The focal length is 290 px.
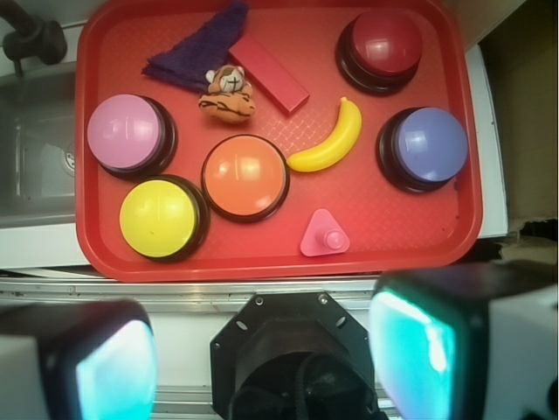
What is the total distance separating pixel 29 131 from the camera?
297mm

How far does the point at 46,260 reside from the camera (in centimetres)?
29.0

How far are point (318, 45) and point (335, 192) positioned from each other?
157 millimetres

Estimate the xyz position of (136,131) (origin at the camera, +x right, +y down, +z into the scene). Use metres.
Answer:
(-0.120, -0.077, 0.264)

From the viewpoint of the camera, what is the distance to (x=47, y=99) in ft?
0.979

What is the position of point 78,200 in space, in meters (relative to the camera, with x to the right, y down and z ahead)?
(-0.190, -0.014, 0.284)

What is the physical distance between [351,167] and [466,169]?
0.396 feet

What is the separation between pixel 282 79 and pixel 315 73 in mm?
41

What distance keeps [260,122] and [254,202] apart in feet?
0.292

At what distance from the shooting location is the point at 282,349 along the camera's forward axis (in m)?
0.206

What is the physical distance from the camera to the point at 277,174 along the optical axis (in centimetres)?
26.3

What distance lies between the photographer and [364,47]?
0.266 m

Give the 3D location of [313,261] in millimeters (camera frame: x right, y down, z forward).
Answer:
(47, 46, 283)

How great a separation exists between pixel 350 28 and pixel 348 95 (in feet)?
0.209

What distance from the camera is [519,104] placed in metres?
0.289

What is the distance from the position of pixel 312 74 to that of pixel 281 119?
0.059 metres

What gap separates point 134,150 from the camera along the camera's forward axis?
0.266 m

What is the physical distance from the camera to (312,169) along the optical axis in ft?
0.914
